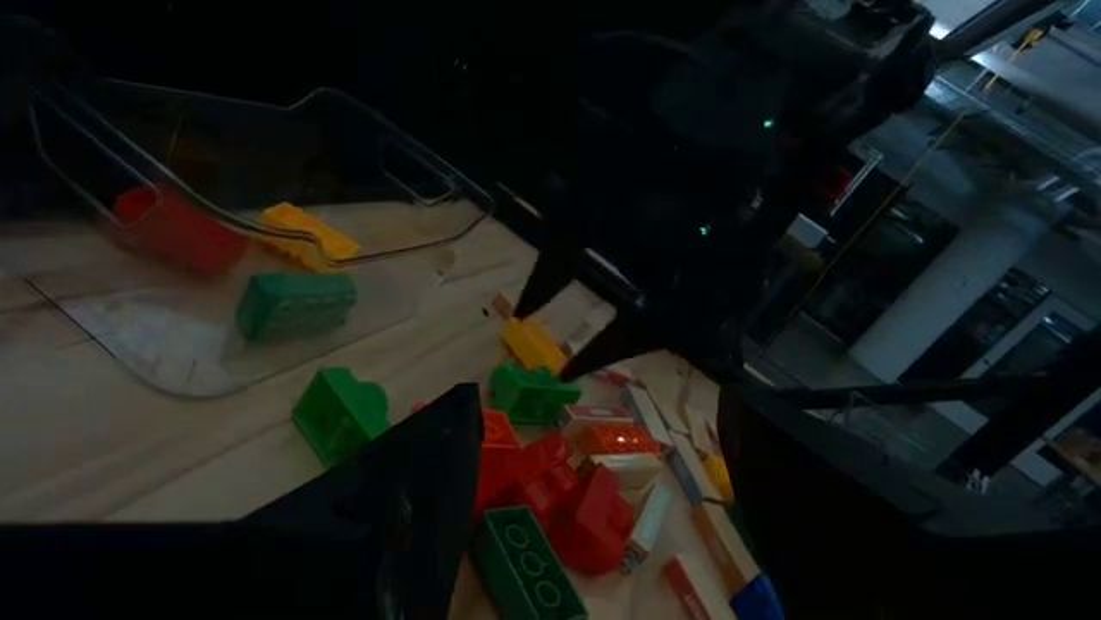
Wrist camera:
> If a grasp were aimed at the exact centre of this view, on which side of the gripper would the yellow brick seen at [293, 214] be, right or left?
left
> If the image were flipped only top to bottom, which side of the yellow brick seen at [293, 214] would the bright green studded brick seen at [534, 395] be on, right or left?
right
